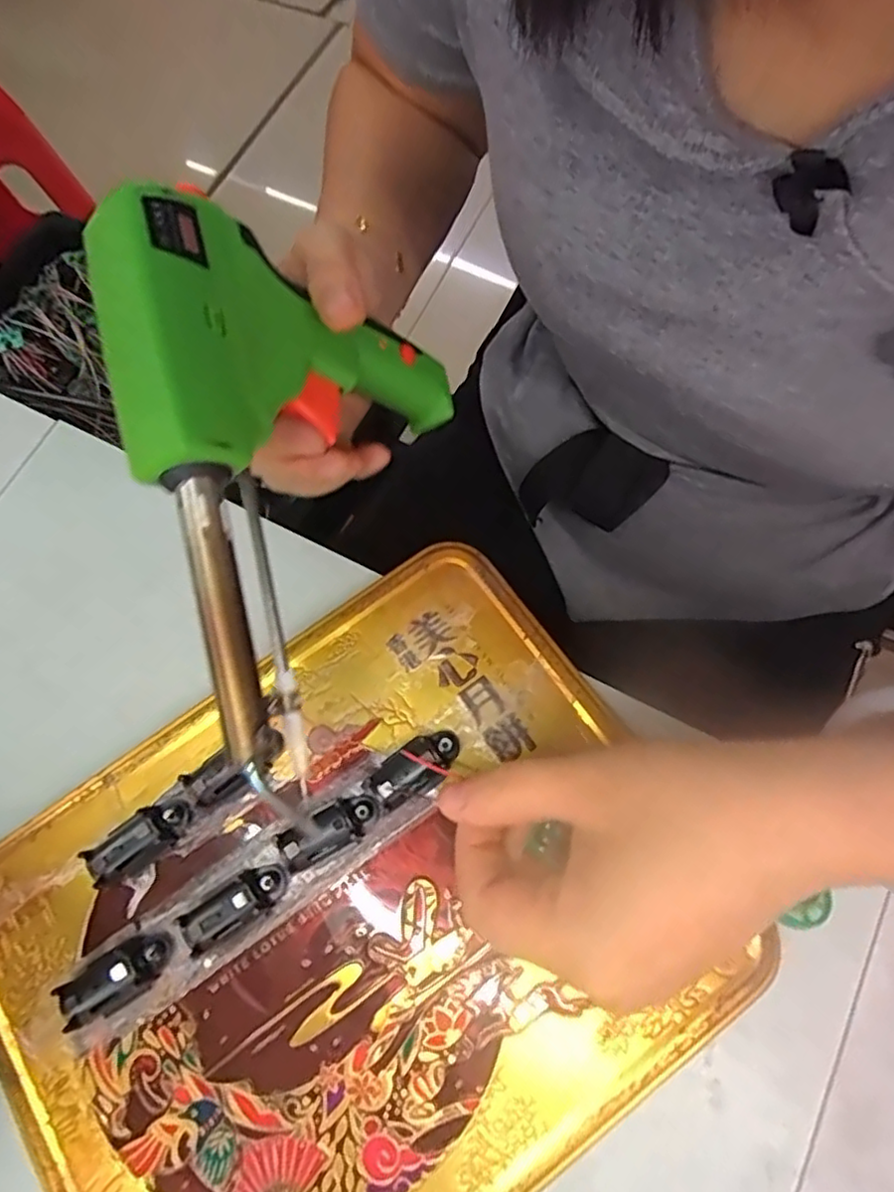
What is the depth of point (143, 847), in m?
0.222
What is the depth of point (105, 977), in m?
0.205
